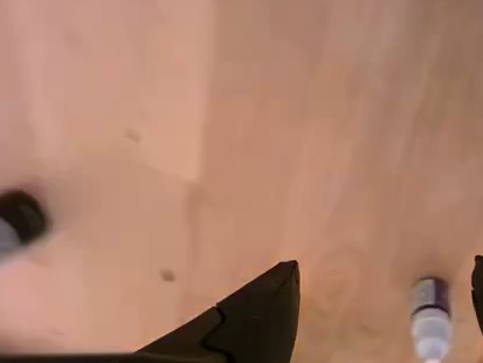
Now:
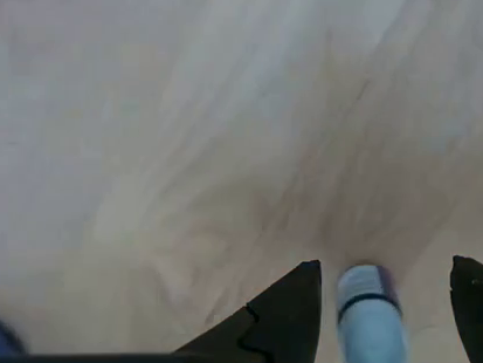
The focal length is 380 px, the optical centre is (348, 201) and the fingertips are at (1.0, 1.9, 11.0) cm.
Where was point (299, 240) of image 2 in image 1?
[383, 273]
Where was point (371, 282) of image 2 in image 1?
[428, 294]
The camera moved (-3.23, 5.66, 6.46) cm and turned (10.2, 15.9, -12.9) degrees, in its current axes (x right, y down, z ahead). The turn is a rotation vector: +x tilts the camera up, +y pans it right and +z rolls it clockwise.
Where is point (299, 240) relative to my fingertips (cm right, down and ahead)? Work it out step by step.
Match in image 1: (383, 273)
Lens distortion: small
With the camera's turn undone = (383, 273) rotated by (-10.2, -15.9, 12.9) degrees = (250, 343)
Disparity in y = 343 - 240 = 103 px
Pixels from centre = 343 - 201 = 142 px
Depth = (focal length · move down - pixels from centre · move ahead) / disparity = (380 · 5.66 - 142 · 6.46) / 103 = (2150.8 - 917.32) / 103 = 1233.48 / 103 = 12.0 cm
Right of the camera = (x - centre x) · depth / focal length = (299 - 348) · 12.0 / 380 = -1.5 cm
Down from the camera = (y - centre y) · depth / focal length = (240 - 201) · 12.0 / 380 = 1.2 cm
From the fingertips = (right, down, depth) - fingertips = (-1.5, 1.2, 12.0) - (1.0, 1.9, 11.0) = (-2.5, -0.7, 1.0) cm
Between the fingers? maybe
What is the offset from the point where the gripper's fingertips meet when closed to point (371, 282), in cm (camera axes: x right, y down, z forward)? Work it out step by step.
Match in image 1: (428, 294)
Lens distortion: small
With the camera's turn undone = (428, 294) rotated by (-10.2, -15.9, 12.9) degrees = (292, 373)
Disparity in y = 373 - 282 = 91 px
Pixels from centre = 373 - 201 = 172 px
Depth = (focal length · move down - pixels from centre · move ahead) / disparity = (380 · 5.66 - 172 · 6.46) / 91 = (2150.8 - 1111.12) / 91 = 1039.68 / 91 = 11.4 cm
Right of the camera = (x - centre x) · depth / focal length = (371 - 348) · 11.4 / 380 = 0.7 cm
Down from the camera = (y - centre y) · depth / focal length = (282 - 201) · 11.4 / 380 = 2.4 cm
From the fingertips = (right, down, depth) - fingertips = (0.7, 2.4, 11.4) - (1.0, 1.9, 11.0) = (-0.3, 0.5, 0.4) cm
Between the fingers? yes
